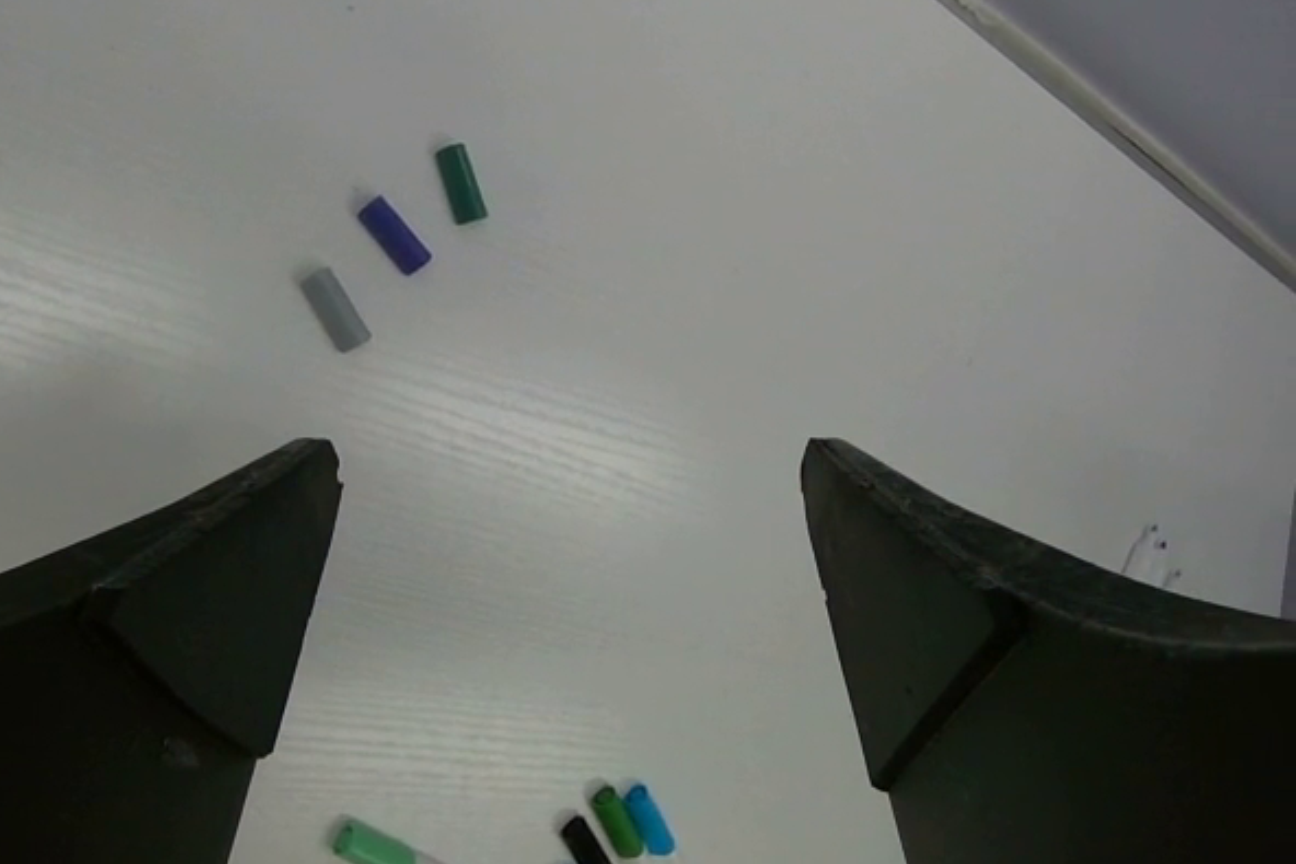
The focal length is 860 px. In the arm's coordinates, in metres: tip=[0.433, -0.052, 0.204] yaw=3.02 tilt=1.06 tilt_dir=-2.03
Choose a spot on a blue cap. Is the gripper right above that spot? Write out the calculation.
Blue cap: pixel (642, 806)
Going straight down, the gripper lands at: (320, 439)
Error right in the image: about 0.142 m
Error up in the image: about -0.162 m
Image right, in the arm's axes = (cos(yaw), sin(yaw)) = (cos(3.02), sin(3.02)) = (-0.993, 0.121)
Image up, in the arm's axes = (-sin(yaw), cos(yaw)) = (-0.121, -0.993)
Move = error right * image right + error up * image up = 0.142 * (-0.993, 0.121) + (-0.162) * (-0.121, -0.993) = (-0.121, 0.178) m
Target = tip + move = (0.433, -0.052) + (-0.121, 0.178) = (0.312, 0.126) m
Distance to move = sqrt((-0.121)^2 + 0.178^2) = 0.215 m
Lined up (within 0.02 m)? 0.215 >= 0.02, so no
